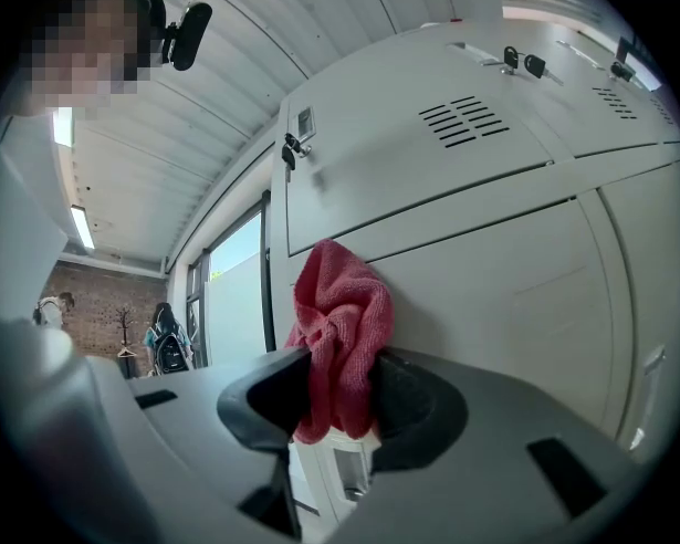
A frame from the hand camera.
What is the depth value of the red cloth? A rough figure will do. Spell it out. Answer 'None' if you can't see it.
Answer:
ninety-five millimetres
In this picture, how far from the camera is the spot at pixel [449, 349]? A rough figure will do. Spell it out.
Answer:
eighty-nine millimetres
